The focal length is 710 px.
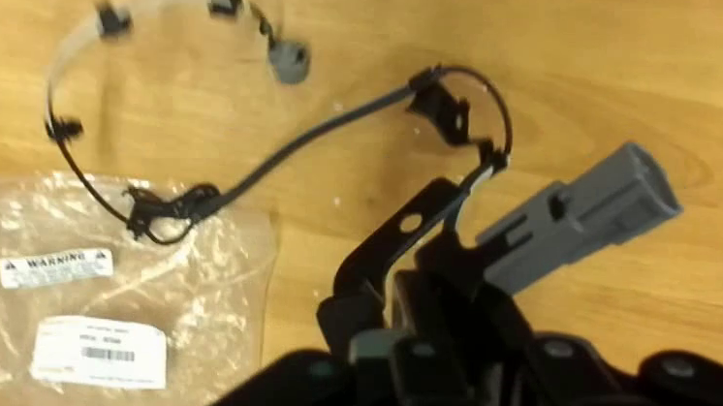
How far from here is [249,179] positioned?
21.69 inches

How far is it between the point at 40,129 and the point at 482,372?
0.481 meters

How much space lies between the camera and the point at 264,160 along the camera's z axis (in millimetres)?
551

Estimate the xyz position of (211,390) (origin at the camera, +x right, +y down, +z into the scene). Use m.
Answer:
(-0.124, 0.156, 0.573)

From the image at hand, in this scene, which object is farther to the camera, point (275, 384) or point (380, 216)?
point (380, 216)

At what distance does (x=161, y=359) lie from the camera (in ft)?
1.853

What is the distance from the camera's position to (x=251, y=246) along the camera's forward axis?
562 millimetres

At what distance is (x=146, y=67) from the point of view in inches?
20.94

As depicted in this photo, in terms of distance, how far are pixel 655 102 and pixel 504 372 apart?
0.484m

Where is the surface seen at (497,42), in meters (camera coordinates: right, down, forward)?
(0.101, -0.119, 0.546)

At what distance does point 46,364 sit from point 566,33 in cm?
48.4

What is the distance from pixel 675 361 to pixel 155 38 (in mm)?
478

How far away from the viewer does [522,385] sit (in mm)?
128

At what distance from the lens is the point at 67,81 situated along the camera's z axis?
53.0 cm

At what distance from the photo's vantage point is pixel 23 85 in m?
0.528

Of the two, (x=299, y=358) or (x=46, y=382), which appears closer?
(x=299, y=358)

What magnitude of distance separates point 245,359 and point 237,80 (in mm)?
221

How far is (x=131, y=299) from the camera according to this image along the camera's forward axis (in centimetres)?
56.0

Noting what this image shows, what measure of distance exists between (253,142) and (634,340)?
357mm

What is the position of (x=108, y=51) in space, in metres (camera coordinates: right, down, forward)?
(-0.187, -0.111, 0.528)
